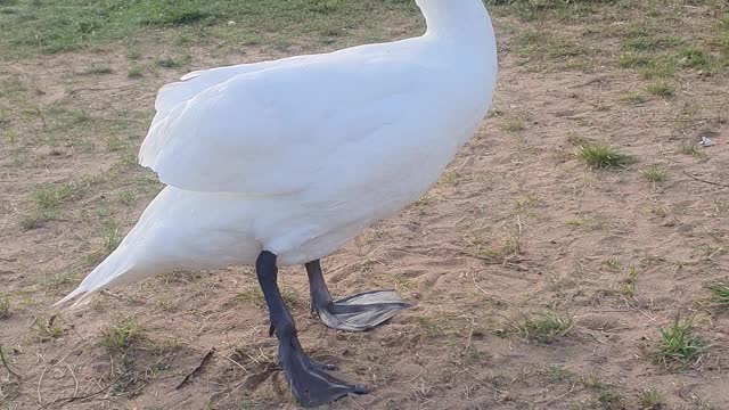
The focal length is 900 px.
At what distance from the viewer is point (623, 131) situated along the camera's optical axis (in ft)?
17.1

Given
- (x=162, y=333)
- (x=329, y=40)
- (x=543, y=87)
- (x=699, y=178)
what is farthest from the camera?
(x=329, y=40)

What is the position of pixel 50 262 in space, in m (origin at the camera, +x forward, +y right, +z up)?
(4.22, -1.47, -0.27)

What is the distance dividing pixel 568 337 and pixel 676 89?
9.45 ft

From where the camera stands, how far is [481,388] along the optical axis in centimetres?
313

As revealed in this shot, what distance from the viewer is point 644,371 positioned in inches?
123

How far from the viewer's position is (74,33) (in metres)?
7.99

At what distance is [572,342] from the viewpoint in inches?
131

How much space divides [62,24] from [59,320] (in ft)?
17.2

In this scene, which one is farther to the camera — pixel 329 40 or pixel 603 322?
pixel 329 40

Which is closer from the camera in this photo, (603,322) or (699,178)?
(603,322)

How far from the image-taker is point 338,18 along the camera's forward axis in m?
7.83

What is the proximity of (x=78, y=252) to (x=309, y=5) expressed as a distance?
4.56m

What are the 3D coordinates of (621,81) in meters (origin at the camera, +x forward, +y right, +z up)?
(5.96, 1.70, 0.82)

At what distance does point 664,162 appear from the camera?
473cm

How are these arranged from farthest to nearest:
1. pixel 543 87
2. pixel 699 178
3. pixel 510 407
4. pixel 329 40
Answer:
pixel 329 40 → pixel 543 87 → pixel 699 178 → pixel 510 407

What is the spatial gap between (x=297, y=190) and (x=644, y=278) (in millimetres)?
1642

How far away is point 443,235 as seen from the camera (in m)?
4.31

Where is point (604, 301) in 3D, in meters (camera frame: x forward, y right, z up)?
(3.60, 0.96, -0.39)

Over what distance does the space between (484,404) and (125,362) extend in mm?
1364

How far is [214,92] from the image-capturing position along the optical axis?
3.00m

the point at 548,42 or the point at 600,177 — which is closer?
the point at 600,177

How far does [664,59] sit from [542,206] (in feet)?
7.73
